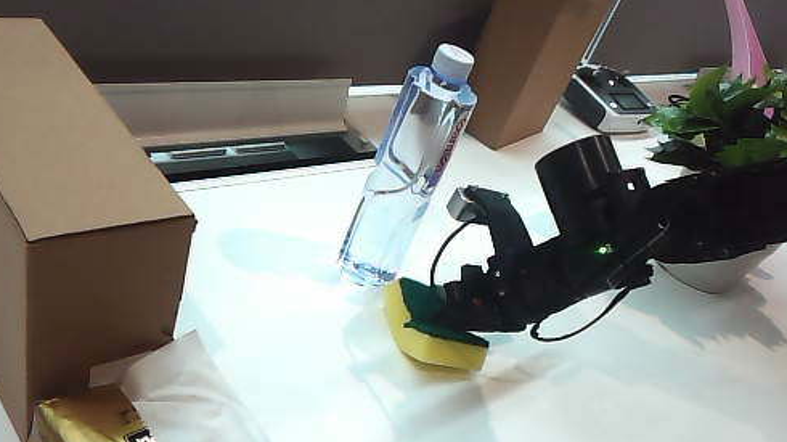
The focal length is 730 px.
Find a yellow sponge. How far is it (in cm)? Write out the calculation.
Location: (436, 344)
Opposite edges: (385, 289), (468, 370)
Size in the image = √((468 − 385)² + (370 − 289)²) = 116 px
True size ≈ 10.5 cm
Depth = focal length × true size / size in the image = 730 × 10.5 / 116 = 66.1 cm
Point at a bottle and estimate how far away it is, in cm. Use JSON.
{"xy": [436, 103], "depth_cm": 58.8}
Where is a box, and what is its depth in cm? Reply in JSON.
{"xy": [58, 235], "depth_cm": 36.5}
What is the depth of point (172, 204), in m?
0.409
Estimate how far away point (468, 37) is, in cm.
105.0
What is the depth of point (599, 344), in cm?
76.1
